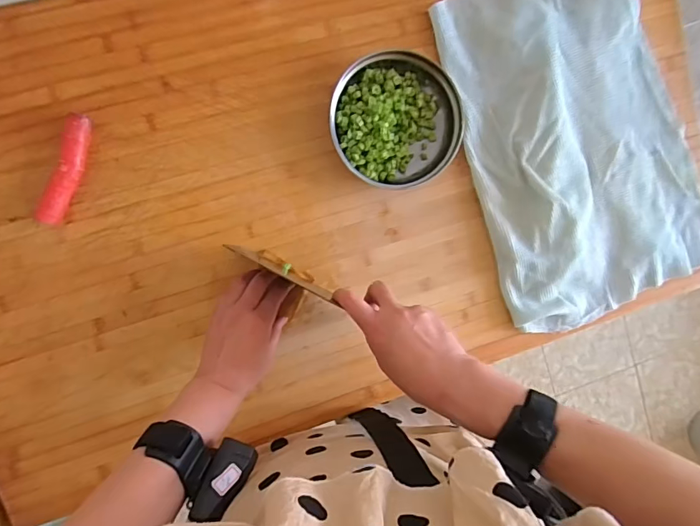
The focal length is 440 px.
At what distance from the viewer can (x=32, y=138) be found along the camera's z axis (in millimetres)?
491

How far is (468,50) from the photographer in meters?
0.547

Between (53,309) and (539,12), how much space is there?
67.2 cm

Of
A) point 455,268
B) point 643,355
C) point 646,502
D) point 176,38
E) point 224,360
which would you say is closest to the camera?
point 646,502

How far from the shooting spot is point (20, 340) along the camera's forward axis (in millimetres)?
505

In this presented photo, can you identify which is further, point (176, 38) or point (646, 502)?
point (176, 38)

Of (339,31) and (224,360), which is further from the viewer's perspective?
(339,31)

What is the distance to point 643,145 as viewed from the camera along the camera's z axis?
1.968 ft

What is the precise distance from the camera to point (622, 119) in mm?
586

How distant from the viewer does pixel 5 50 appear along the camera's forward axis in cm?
48.6

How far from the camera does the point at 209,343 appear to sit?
0.469 m

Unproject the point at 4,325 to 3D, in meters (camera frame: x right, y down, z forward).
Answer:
(-0.387, 0.069, 0.497)

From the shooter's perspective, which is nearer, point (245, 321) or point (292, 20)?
point (245, 321)

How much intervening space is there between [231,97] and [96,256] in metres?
0.239

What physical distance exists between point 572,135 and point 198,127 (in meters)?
0.461

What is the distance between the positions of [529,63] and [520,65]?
10 mm

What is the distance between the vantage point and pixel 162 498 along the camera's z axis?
1.148 feet

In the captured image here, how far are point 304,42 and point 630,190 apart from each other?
46.8 cm

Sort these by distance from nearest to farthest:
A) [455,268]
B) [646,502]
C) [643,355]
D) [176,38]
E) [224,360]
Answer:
[646,502], [224,360], [176,38], [455,268], [643,355]

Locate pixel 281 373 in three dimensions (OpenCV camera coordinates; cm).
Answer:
(-8.6, 13.9, 55.9)

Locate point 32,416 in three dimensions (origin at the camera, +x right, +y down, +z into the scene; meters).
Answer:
(-0.366, 0.177, 0.513)

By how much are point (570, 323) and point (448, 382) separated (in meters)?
0.308

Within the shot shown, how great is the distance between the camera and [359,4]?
541 mm
